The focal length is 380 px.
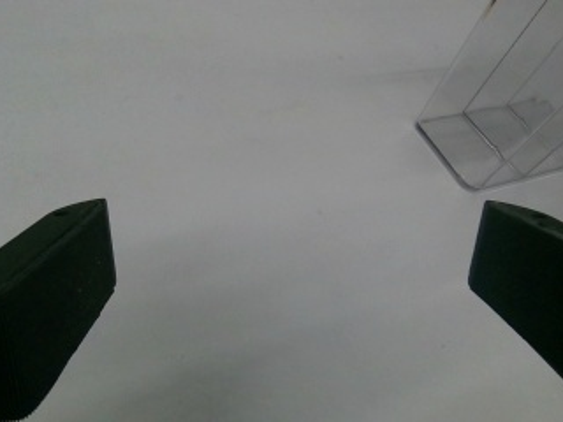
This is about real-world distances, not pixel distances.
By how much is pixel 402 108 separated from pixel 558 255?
0.651ft

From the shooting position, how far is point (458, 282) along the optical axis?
18.6cm

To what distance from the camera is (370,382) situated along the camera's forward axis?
15.1cm

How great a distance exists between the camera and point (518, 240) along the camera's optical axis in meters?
0.084

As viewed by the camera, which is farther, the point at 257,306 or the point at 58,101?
the point at 58,101

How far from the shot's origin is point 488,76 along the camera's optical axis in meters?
0.202

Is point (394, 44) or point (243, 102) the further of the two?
point (394, 44)

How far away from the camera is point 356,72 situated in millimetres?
270

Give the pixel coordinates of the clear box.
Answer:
[528, 106]

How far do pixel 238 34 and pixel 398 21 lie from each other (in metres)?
0.145

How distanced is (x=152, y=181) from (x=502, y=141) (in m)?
0.186

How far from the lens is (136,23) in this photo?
254mm

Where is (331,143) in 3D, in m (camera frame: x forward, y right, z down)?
(0.224, 0.029, -0.039)

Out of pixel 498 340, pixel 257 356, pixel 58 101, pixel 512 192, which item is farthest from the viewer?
pixel 512 192

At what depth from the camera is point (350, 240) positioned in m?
0.188

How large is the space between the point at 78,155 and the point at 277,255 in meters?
0.109

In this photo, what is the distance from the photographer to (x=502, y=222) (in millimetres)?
88

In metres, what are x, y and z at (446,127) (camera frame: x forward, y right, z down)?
(0.243, 0.103, -0.053)
